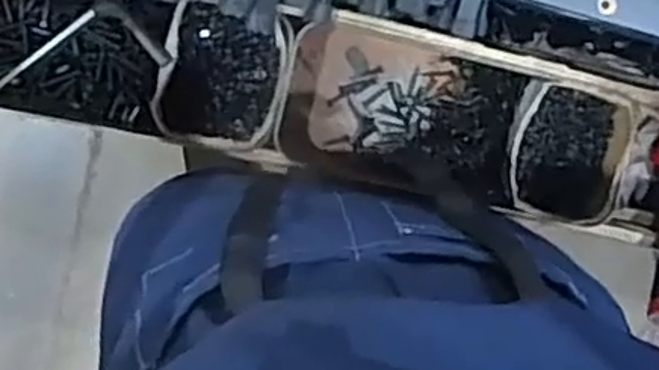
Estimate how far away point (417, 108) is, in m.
0.808
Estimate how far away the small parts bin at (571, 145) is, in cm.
85.5
